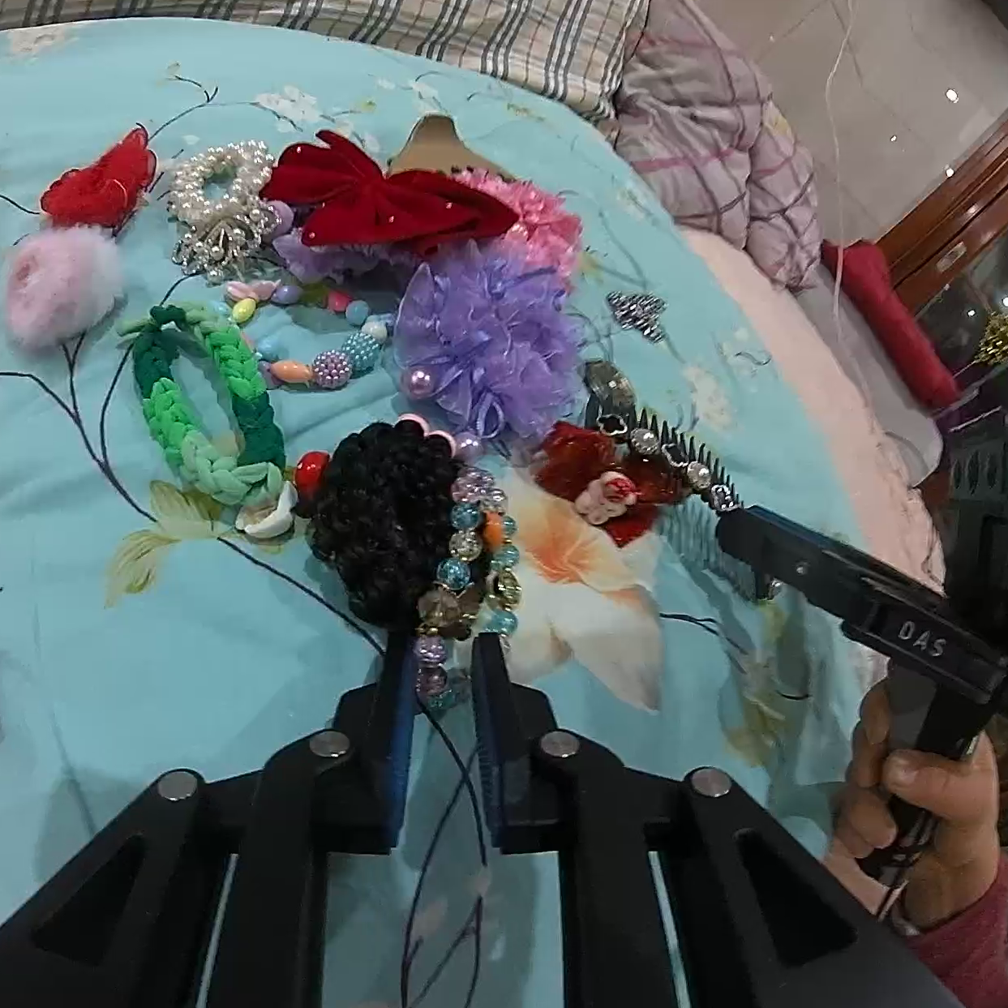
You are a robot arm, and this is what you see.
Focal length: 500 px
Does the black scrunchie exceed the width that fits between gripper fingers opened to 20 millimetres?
Yes
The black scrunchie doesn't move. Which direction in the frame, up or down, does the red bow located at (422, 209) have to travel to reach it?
down
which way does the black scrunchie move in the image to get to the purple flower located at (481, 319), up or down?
up
